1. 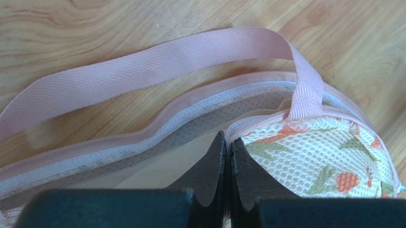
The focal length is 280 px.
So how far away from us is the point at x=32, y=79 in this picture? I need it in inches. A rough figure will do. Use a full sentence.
From the look of it, the point at x=32, y=79 is 5 inches from the camera.
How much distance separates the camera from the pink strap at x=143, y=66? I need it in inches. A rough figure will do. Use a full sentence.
The pink strap at x=143, y=66 sits 6 inches from the camera.
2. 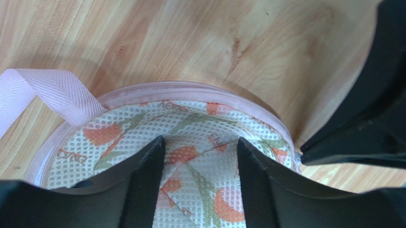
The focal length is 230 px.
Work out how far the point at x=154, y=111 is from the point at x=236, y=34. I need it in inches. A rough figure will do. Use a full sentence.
Taking depth into account, the point at x=154, y=111 and the point at x=236, y=34 are 3 inches apart.
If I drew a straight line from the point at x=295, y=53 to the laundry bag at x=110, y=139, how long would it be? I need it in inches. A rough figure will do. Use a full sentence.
The point at x=295, y=53 and the laundry bag at x=110, y=139 sit about 5 inches from each other.
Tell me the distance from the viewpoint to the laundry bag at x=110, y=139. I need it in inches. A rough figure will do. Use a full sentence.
The range from the camera to the laundry bag at x=110, y=139 is 5 inches.
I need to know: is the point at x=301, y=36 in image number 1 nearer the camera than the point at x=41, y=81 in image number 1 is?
no
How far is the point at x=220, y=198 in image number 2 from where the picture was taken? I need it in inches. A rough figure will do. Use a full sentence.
The estimated depth of the point at x=220, y=198 in image number 2 from the camera is 6 inches.
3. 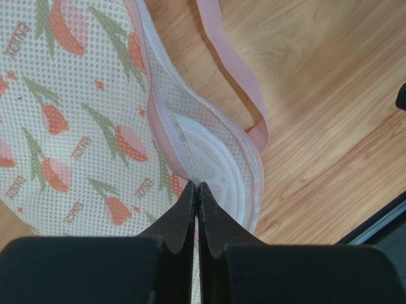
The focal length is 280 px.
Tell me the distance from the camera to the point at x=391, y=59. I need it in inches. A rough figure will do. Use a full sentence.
The distance between the lens and the point at x=391, y=59 is 9 inches.
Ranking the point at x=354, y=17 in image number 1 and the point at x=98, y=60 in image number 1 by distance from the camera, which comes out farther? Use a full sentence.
Looking at the point at x=354, y=17 in image number 1 and the point at x=98, y=60 in image number 1, the one further back is the point at x=354, y=17 in image number 1.
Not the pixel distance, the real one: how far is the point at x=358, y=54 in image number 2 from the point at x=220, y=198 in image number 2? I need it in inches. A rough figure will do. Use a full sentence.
The point at x=358, y=54 in image number 2 and the point at x=220, y=198 in image number 2 sit about 6 inches from each other.
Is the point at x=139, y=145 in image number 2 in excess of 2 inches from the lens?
yes
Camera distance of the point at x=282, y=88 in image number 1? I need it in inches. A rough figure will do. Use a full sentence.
The point at x=282, y=88 in image number 1 lies at roughly 6 inches from the camera.
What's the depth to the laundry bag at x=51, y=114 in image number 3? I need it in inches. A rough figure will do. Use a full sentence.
From where the picture was taken, the laundry bag at x=51, y=114 in image number 3 is about 8 inches away.
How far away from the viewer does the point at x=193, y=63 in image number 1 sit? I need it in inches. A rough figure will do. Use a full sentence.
The estimated depth of the point at x=193, y=63 in image number 1 from the camera is 6 inches.
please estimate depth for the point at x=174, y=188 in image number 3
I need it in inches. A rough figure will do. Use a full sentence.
Along the camera's viewing axis, the point at x=174, y=188 in image number 3 is 8 inches out.
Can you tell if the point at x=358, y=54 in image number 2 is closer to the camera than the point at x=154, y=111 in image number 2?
no
